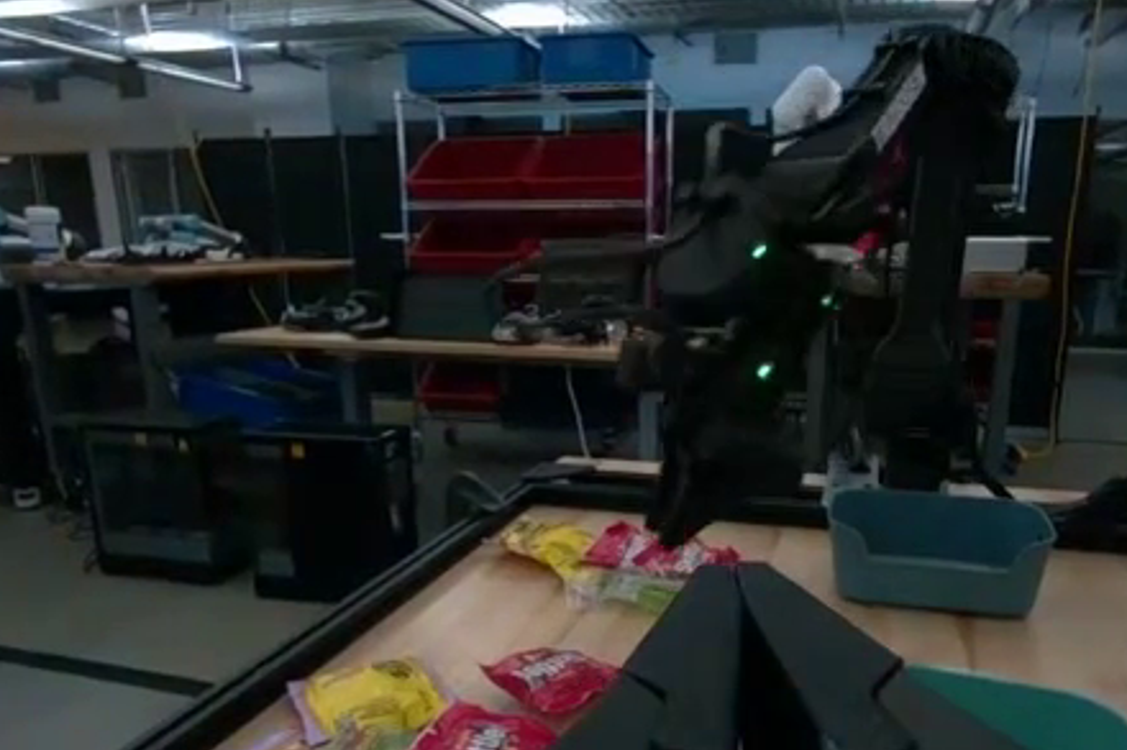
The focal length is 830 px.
Which one's nearer, the teal tray seen at <982, 533> or the smaller red packet seen at <554, 679>?
the smaller red packet
Measured side to side, is the teal tray seen at <982, 533> larger than 31 centimetres? (yes/no)
no
From the smaller red packet seen at <554, 679>, how far is the teal tray seen at <982, 533>? In cm, please.
36.6 centimetres
